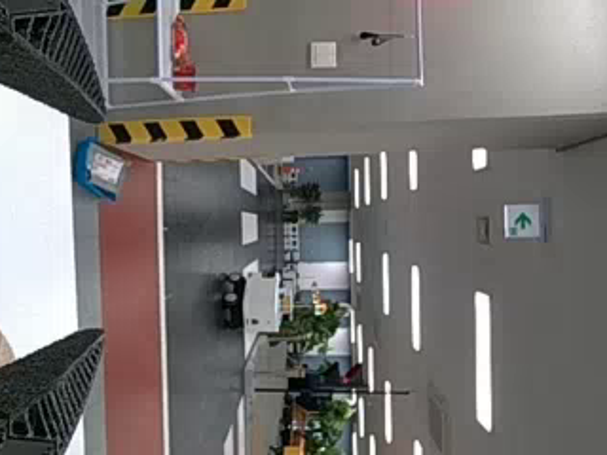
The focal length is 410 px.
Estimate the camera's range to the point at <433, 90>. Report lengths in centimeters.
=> 196.9
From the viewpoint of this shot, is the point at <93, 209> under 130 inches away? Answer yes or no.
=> yes
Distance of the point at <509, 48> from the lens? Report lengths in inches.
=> 77.2
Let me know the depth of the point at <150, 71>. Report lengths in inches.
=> 79.0
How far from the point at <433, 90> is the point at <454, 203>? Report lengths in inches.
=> 114.4
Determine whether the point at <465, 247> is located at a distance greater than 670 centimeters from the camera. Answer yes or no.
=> no
